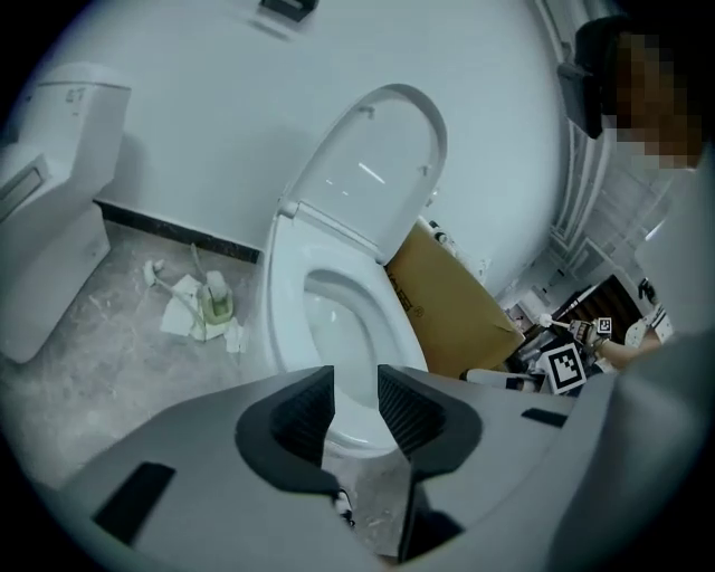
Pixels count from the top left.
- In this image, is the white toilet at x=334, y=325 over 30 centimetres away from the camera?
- Yep.
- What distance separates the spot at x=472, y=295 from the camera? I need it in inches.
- 15.7 inches.
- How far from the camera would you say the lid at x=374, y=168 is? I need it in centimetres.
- 43.3 centimetres.
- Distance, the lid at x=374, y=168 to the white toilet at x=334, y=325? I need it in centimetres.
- 50.0 centimetres.
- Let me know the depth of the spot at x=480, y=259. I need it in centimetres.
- 148.9 centimetres.
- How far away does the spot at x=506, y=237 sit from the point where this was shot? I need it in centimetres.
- 137.7 centimetres.
